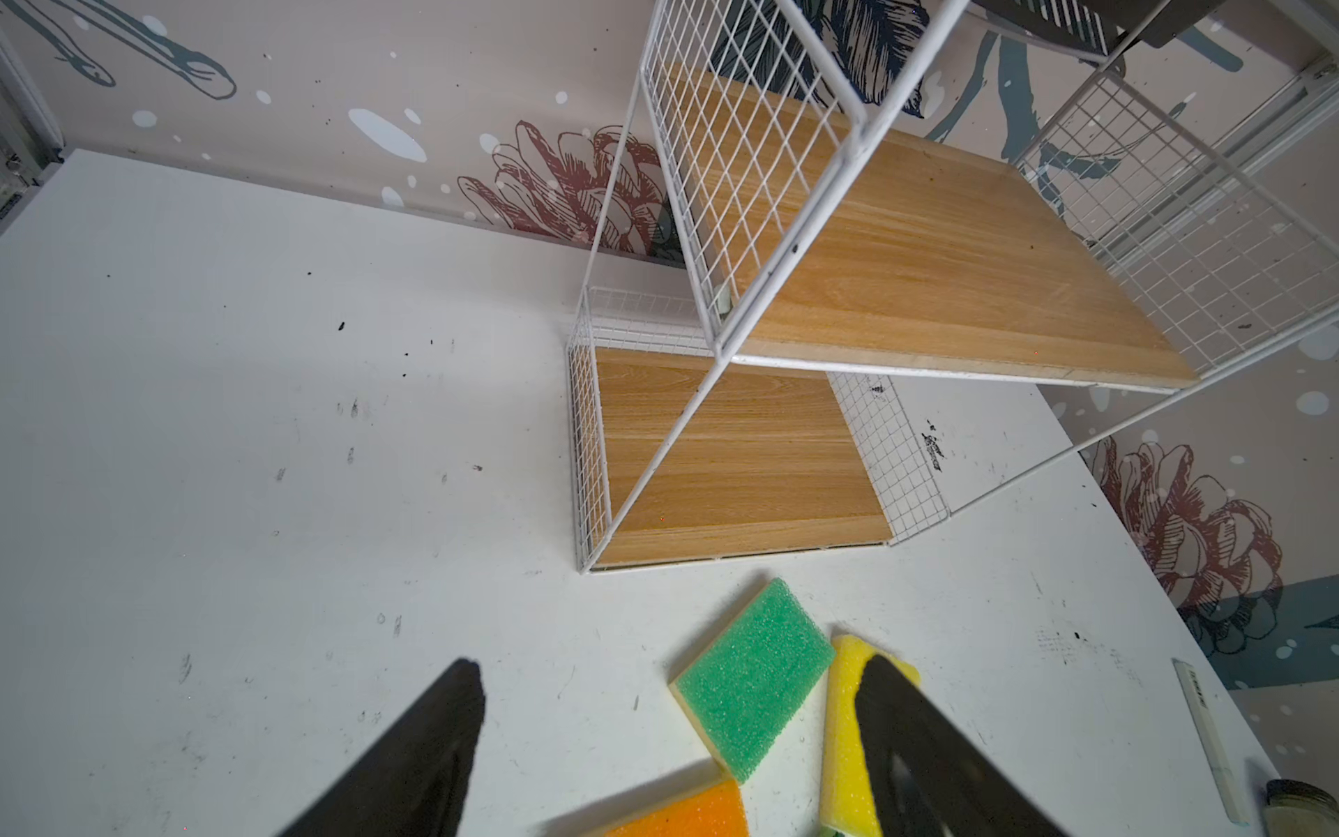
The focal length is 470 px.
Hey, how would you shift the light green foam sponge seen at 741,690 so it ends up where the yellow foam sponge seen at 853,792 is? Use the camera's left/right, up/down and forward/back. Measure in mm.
right 73 millimetres; down 59 millimetres; back 9 millimetres
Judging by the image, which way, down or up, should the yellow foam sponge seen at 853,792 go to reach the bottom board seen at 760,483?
up
